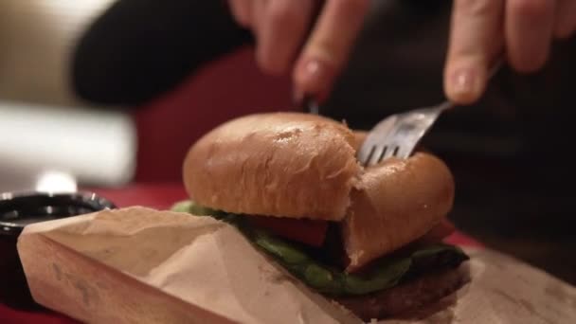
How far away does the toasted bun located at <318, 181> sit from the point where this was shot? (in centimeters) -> roughly 40.7 cm
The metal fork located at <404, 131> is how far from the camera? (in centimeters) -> roughly 46.7 cm
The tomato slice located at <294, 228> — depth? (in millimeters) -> roughly 418 mm
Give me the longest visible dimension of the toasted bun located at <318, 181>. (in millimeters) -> roughly 104 mm
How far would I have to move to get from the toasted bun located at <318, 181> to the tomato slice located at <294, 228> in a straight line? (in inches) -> roughly 0.9 in
